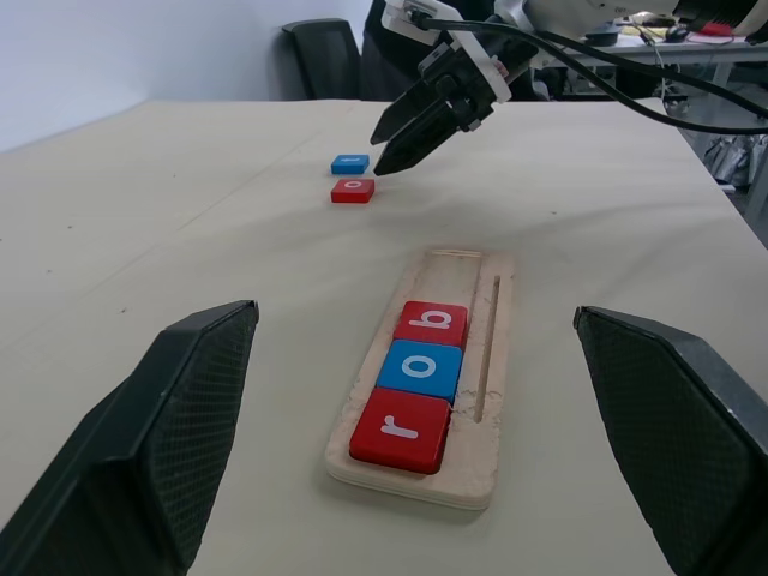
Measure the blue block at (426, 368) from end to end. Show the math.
Physical size ≈ 3.0 cm
Opposite edges: (385, 359), (458, 376)
Size in the image = √((458 - 385)² + (376 - 359)²) = 75 px
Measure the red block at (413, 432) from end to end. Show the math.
Physical size ≈ 3.0 cm
Opposite edges: (359, 422), (445, 439)
Size in the image = √((445 - 359)² + (439 - 422)²) = 88 px
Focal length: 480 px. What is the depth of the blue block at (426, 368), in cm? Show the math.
Distance from the camera = focal length × physical size / size in the image = 480 × 3.0 / 75 = 19.2 cm
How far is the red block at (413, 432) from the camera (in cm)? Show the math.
Distance from the camera = focal length × physical size / size in the image = 480 × 3.0 / 88 = 16.4 cm
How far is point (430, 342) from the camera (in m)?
0.203
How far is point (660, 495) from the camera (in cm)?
7.2
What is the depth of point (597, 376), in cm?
9.5
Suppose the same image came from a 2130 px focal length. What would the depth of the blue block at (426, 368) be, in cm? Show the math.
Distance from the camera = focal length × physical size / size in the image = 2130 × 3.0 / 75 = 85.2 cm
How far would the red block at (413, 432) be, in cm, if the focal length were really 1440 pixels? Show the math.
Distance from the camera = focal length × physical size / size in the image = 1440 × 3.0 / 88 = 49.1 cm
